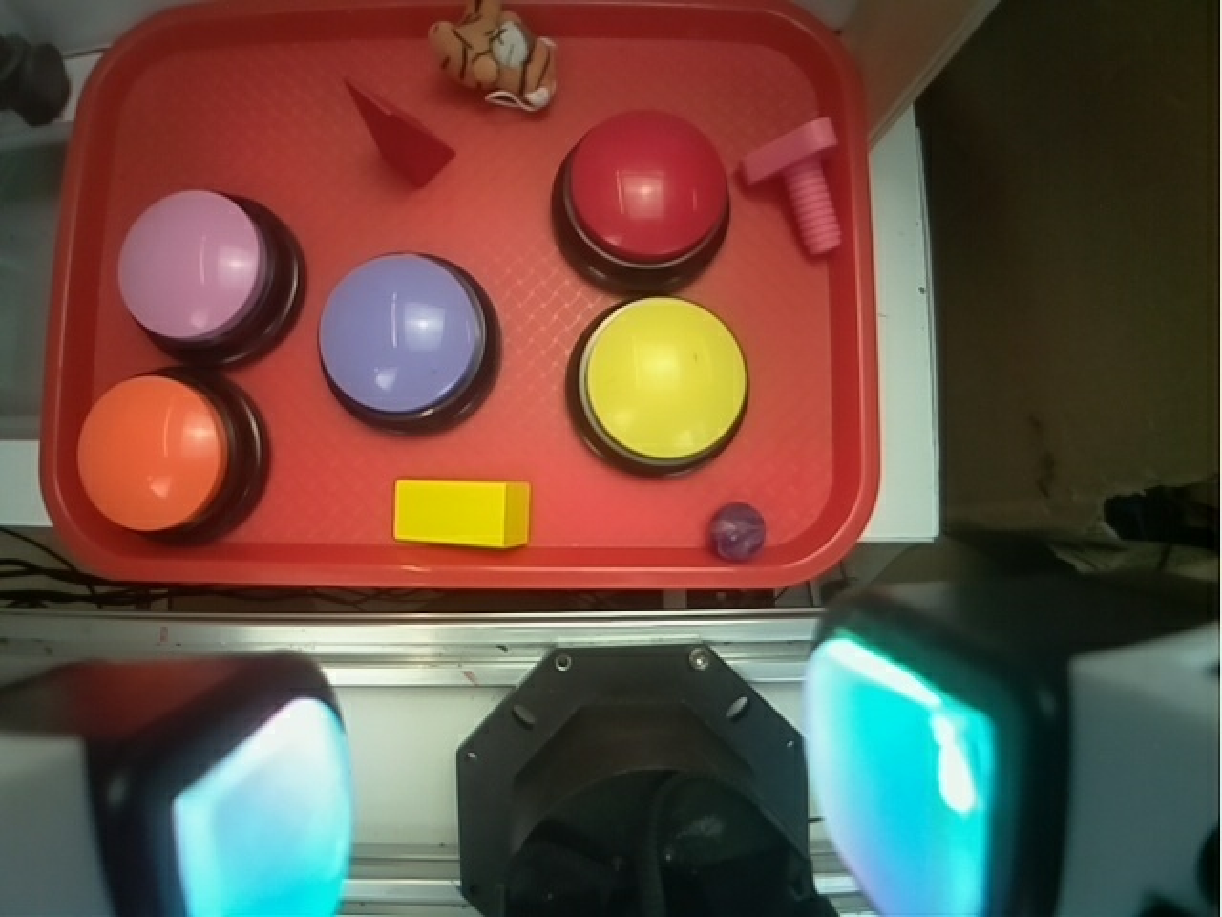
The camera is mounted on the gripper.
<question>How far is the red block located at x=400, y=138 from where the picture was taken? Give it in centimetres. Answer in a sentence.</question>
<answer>The red block located at x=400, y=138 has a depth from the camera of 28.0 centimetres.</answer>
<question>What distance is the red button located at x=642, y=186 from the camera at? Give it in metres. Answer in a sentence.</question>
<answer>The camera sees the red button located at x=642, y=186 at a depth of 0.280 metres.</answer>
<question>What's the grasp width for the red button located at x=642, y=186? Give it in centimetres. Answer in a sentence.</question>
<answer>From the image, the width of the red button located at x=642, y=186 is estimated at 7.2 centimetres.</answer>
